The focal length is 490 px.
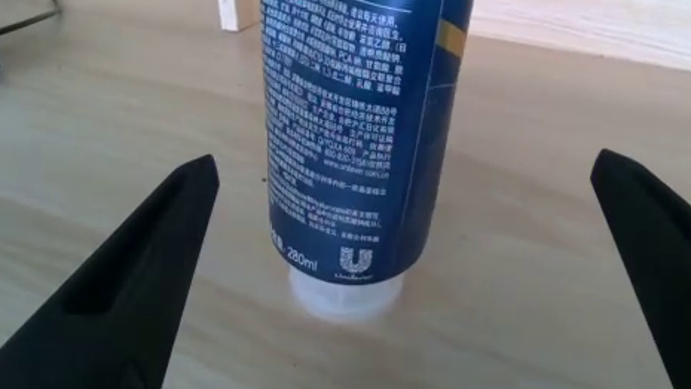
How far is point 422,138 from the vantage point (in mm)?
133

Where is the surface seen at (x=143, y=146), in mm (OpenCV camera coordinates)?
(-119, -29, 298)

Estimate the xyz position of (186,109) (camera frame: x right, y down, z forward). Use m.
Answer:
(-0.107, -0.058, 0.339)

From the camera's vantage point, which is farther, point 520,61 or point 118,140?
point 520,61

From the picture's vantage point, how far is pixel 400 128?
12.8 centimetres

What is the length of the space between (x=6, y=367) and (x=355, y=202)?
92 millimetres

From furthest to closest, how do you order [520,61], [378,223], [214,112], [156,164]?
[520,61], [214,112], [156,164], [378,223]

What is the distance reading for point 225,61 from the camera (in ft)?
1.341

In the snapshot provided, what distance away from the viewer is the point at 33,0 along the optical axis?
538 millimetres

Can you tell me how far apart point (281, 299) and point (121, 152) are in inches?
6.06

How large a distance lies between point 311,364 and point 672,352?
0.397 ft

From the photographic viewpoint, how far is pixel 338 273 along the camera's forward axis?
16.2 cm

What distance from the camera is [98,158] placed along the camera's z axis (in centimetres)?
28.7

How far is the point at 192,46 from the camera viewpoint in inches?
17.14

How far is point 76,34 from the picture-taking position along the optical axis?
0.453 m

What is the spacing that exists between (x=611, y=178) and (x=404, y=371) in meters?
0.103

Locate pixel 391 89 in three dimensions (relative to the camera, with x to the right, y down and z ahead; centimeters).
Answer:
(1.2, -2.6, 12.2)

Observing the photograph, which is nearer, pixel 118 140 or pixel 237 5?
pixel 118 140

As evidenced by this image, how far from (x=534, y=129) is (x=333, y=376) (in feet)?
0.738

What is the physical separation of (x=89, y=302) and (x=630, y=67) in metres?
0.464

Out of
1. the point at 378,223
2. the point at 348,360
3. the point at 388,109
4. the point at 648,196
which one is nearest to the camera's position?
the point at 648,196

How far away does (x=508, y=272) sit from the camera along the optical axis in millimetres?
214
